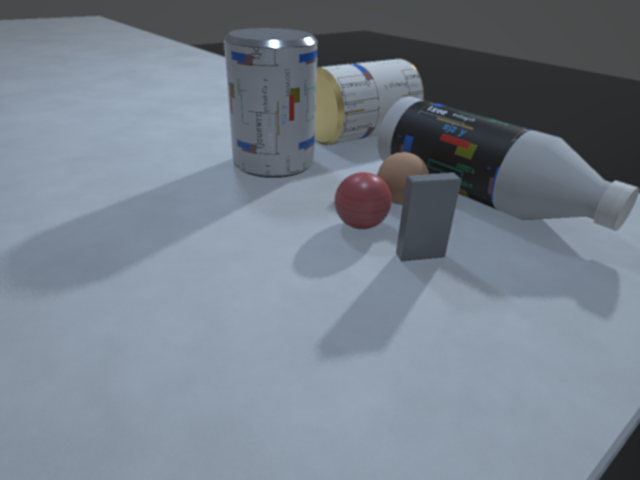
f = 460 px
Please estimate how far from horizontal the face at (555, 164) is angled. 45°
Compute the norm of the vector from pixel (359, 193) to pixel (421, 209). 4.5 cm
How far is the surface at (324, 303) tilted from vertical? 90°
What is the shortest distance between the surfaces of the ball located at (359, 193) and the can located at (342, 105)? 11.7 cm
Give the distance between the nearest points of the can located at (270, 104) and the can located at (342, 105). 2.6 cm
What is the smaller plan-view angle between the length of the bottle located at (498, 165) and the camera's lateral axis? 49°
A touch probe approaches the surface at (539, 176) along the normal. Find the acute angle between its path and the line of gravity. 66°
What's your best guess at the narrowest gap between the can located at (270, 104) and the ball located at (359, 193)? 7.5 cm
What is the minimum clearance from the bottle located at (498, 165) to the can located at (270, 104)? 5.6 cm
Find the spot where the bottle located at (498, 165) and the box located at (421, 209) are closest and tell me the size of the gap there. 6.1 cm
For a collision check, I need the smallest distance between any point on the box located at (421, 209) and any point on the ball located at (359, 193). 2.1 cm
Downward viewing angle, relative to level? 32°
